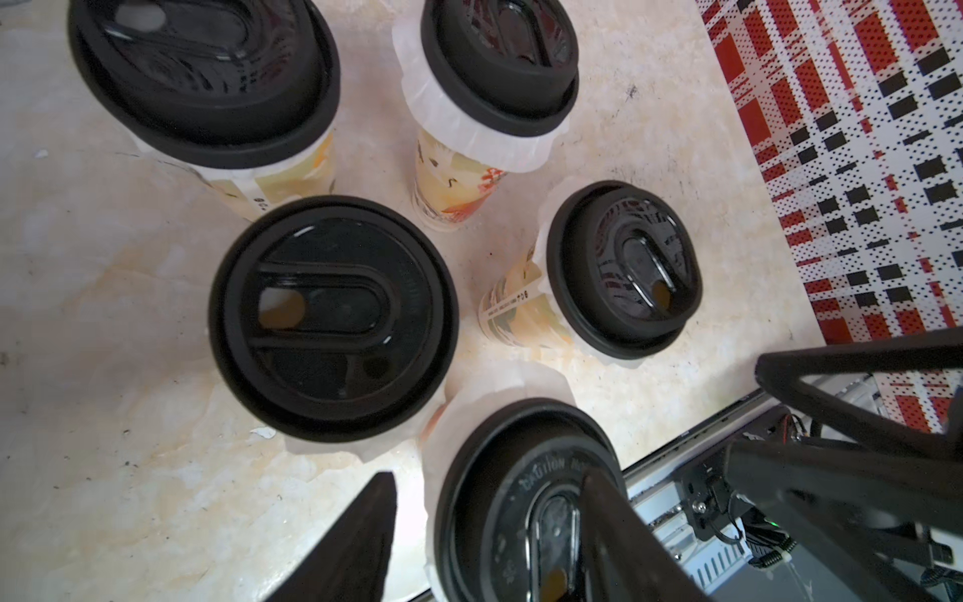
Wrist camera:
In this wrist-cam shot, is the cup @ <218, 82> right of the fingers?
no

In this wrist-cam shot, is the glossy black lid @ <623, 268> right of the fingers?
yes

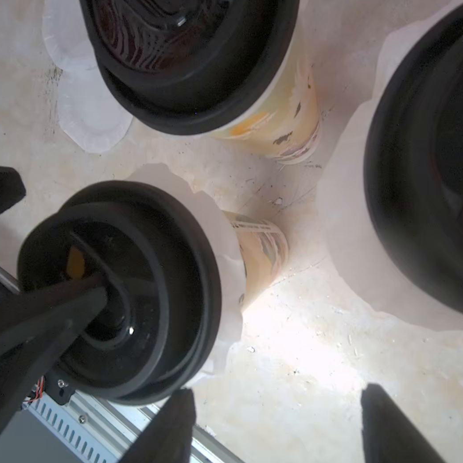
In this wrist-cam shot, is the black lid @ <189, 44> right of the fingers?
no

